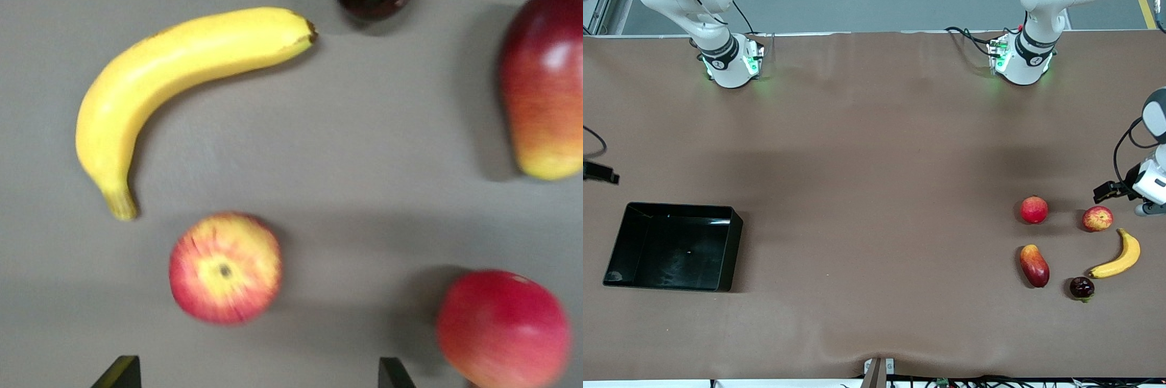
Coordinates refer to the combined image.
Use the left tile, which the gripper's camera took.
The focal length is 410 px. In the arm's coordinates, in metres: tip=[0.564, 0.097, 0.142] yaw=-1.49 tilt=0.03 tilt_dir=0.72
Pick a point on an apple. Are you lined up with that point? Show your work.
Apple: at (224, 268)
Spot straight below the gripper: (275, 295)
Offset right in the image ≈ -0.027 m
Offset up in the image ≈ 0.032 m
Image right, in the arm's axes = (cos(yaw), sin(yaw)) = (cos(-1.49), sin(-1.49)) = (0.081, -0.997)
Image up, in the arm's axes = (-sin(yaw), cos(yaw)) = (0.997, 0.081)
Move = offset right · image right + offset up · image up = -0.027 · (0.081, -0.997) + 0.032 · (0.997, 0.081) = (0.030, 0.030) m
New position = tip + move = (0.564, 0.097) + (0.030, 0.030) = (0.594, 0.127) m
Distance to move = √(0.030² + 0.030²) = 0.042 m
Lined up (within 0.02 m)? 0.042 ≥ 0.02, so no
